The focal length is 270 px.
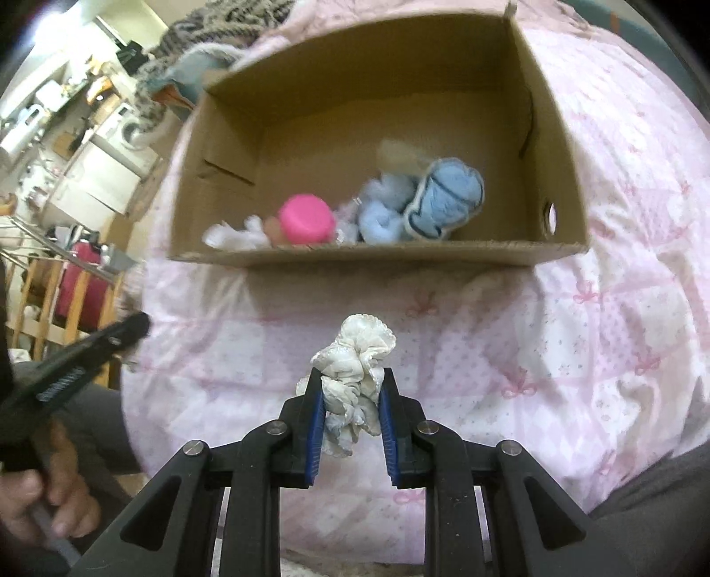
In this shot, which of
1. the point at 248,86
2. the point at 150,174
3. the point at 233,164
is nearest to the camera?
the point at 248,86

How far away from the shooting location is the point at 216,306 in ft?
0.856

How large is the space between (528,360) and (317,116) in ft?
1.003

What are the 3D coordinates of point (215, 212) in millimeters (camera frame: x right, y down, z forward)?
(-132, -91, 227)

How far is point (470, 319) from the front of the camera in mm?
178

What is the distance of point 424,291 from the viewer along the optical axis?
19.7cm

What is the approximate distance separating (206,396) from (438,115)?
1.141 feet

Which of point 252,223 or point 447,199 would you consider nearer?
point 447,199

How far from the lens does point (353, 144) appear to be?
0.233 meters

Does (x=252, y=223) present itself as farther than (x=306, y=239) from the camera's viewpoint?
Yes

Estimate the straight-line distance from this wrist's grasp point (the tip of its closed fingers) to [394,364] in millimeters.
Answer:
65

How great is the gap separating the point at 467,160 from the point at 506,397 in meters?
0.190

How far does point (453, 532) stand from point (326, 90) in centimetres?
31.5

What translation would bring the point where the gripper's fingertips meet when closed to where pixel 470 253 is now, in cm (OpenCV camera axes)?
(6.2, -6.6, 0.6)

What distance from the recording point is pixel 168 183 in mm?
348

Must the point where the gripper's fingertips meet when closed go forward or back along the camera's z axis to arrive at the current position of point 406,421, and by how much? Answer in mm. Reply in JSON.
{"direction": "back", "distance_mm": 48}

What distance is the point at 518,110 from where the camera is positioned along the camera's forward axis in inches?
5.68

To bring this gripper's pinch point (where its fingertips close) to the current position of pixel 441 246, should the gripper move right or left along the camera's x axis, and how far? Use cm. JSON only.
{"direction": "right", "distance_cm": 3.9}

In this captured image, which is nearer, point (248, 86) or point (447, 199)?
point (447, 199)

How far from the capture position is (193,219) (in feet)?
0.670

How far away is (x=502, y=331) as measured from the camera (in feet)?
0.540

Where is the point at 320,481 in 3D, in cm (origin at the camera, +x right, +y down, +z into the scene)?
(-2.2, 12.1, 16.2)

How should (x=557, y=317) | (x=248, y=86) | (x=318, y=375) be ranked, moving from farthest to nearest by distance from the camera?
(x=248, y=86) → (x=557, y=317) → (x=318, y=375)

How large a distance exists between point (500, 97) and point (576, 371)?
0.802 feet

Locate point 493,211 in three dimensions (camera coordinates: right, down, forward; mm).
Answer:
(113, -77, 189)

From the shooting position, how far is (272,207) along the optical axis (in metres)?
0.266

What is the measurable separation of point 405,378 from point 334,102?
0.900 ft
